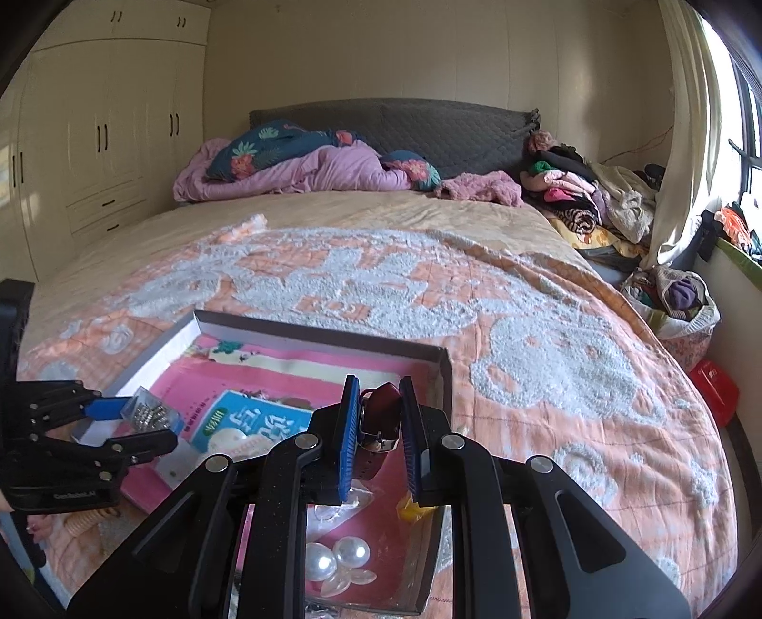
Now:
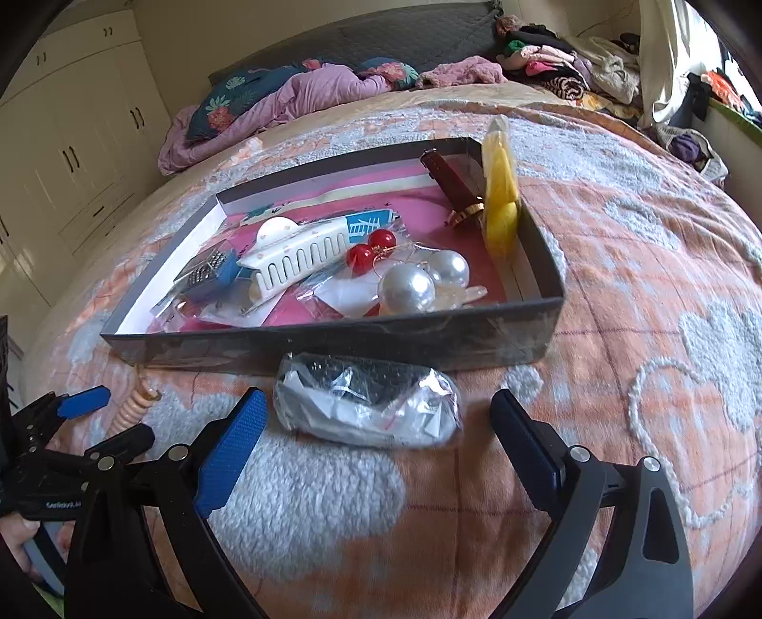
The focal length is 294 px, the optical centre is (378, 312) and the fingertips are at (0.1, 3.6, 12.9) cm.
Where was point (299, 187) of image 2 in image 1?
[271, 340]
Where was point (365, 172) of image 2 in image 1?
[334, 352]
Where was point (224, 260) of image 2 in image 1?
[171, 424]
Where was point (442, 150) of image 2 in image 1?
[413, 353]
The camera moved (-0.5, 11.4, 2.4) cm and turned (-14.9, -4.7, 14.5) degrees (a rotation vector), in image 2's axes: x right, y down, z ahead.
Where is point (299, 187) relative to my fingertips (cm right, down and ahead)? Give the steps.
Match in image 1: (271, 340)
Lens distortion: too large to triangulate
Depth by eye ≈ 29.3 cm
Right of the camera ≈ -8.7 cm
Down from the camera ≈ -13.7 cm
Offset = (right, down, depth) − fingertips = (-8.7, -13.7, 29.3) − (0.1, 3.6, 12.9) = (-8.8, -17.3, 16.4) cm
Between the fingers? no
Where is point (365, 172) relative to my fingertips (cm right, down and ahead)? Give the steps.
Match in image 1: (334, 352)
Lens distortion: too large to triangulate
Depth by eye ≈ 27.5 cm
Right of the camera ≈ -1.3 cm
Down from the camera ≈ -14.3 cm
Offset = (right, down, depth) − fingertips = (-1.3, -14.3, 27.5) − (0.1, 3.6, 12.9) = (-1.4, -17.9, 14.6) cm
Between the fingers? no
